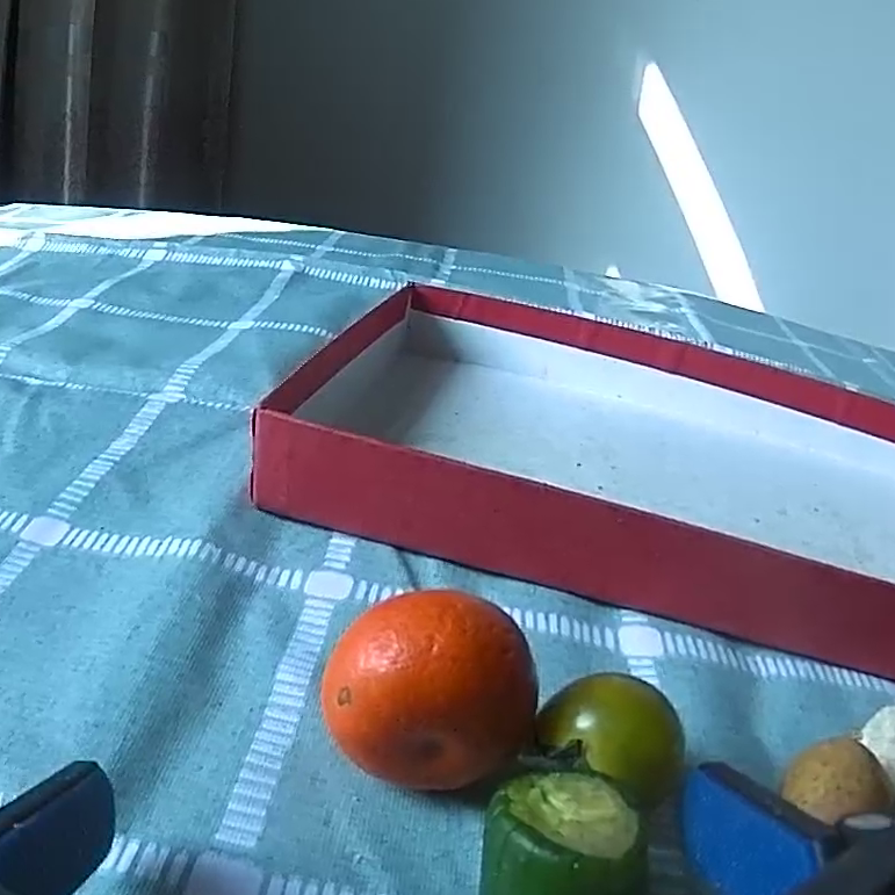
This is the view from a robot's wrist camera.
The real width of the orange is roughly 4.3 cm.
Looking at the shallow red box and the green tomato at <629, 734>, the camera sits closer to the green tomato.
The depth of the orange is 16.3 cm.
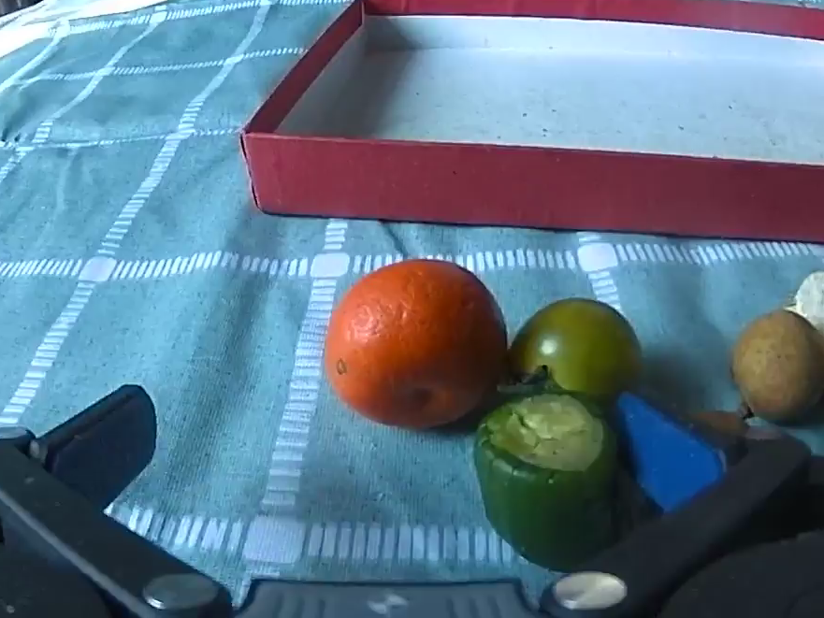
Looking at the shallow red box and the green tomato at <581, 341>, the camera sits closer to the green tomato.
The depth of the small brown fruit at <783, 366> is 15.1 cm.
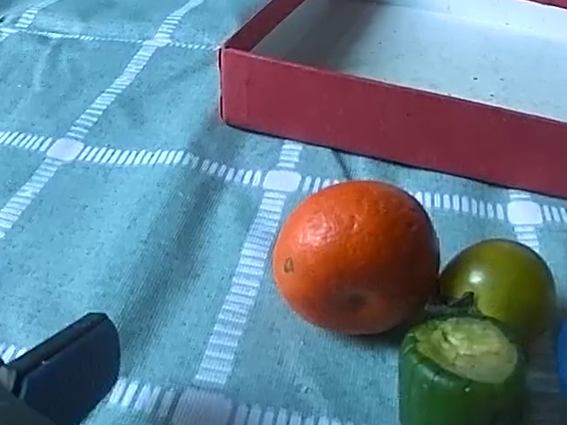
Looking at the shallow red box and the orange, the camera sits closer to the orange.
The depth of the green tomato at <511, 284> is 16.8 cm.
